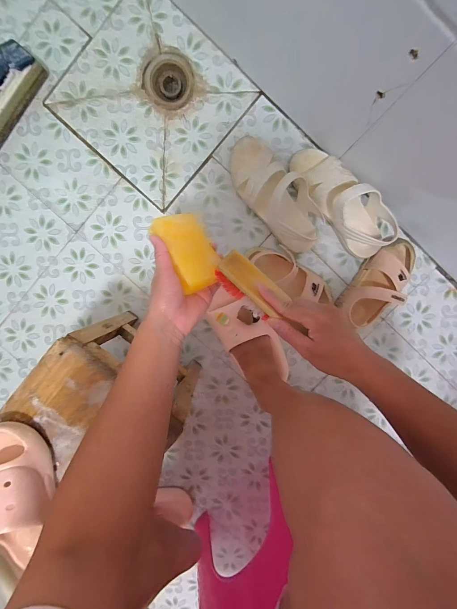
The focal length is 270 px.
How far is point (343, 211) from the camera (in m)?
0.486
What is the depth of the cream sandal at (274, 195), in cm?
52.0
